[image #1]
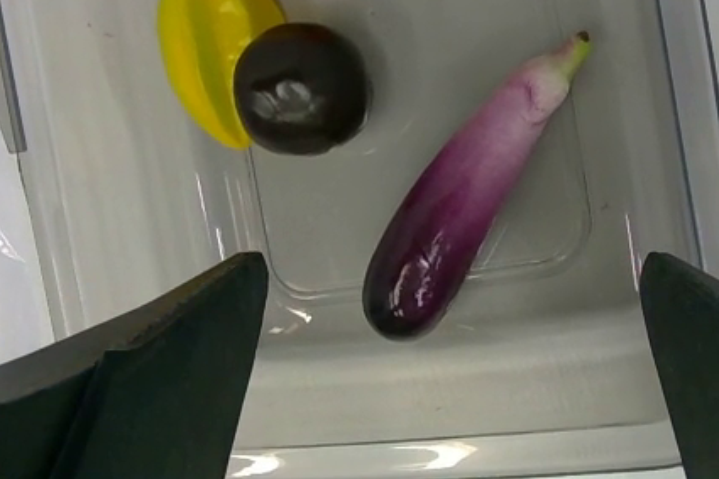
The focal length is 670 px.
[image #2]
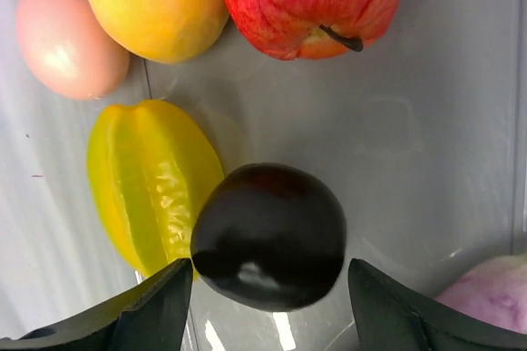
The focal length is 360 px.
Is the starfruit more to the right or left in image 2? Left
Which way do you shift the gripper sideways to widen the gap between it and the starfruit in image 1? Right
